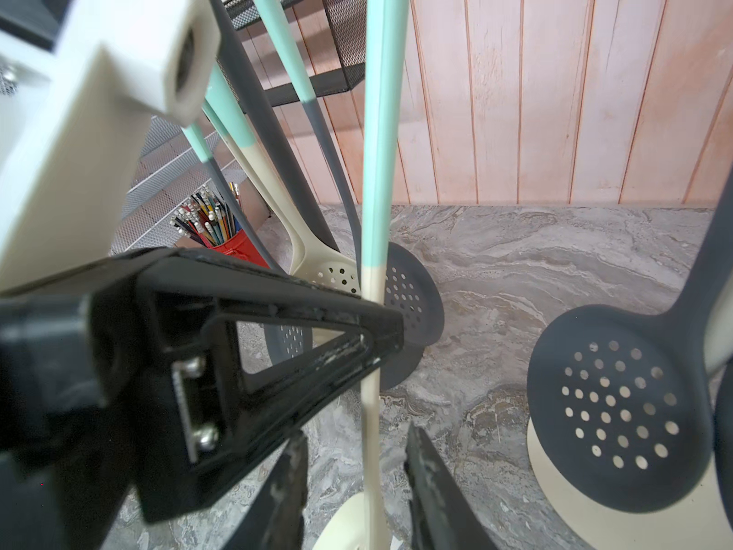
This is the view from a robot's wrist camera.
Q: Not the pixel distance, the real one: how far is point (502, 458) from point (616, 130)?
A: 17.0 in
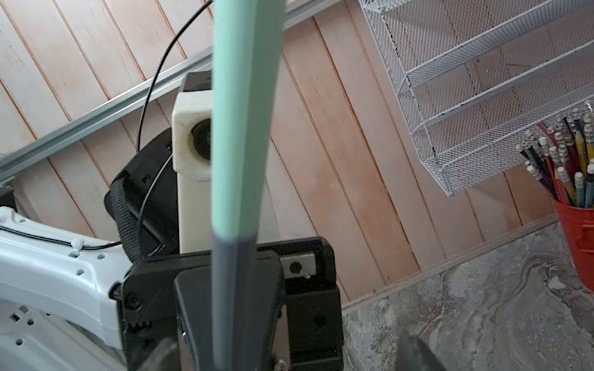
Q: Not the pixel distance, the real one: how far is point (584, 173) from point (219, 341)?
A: 18.2 in
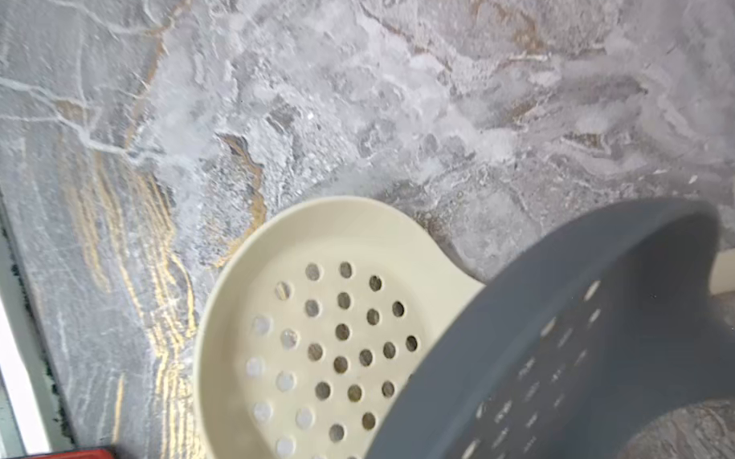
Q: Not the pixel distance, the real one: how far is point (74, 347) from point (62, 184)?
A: 2.6 in
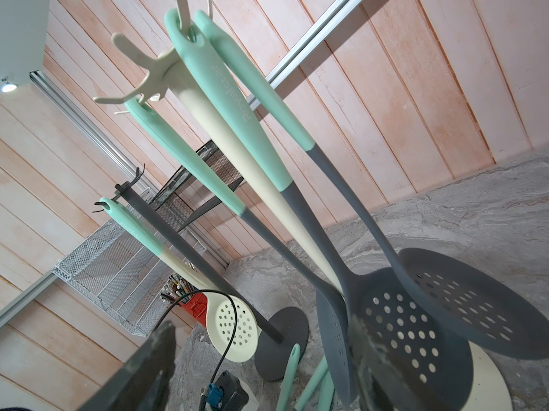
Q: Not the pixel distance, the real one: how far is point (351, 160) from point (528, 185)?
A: 11.6 in
